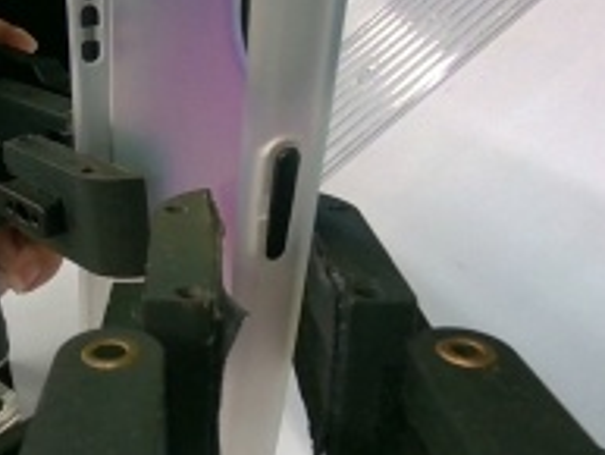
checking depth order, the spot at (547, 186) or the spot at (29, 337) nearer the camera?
The spot at (547, 186) is in front.
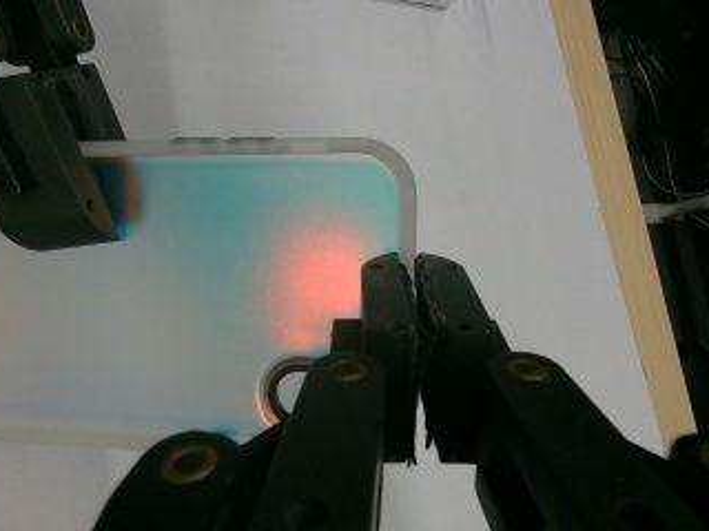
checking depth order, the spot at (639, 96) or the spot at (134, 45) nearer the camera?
The spot at (134, 45) is in front.
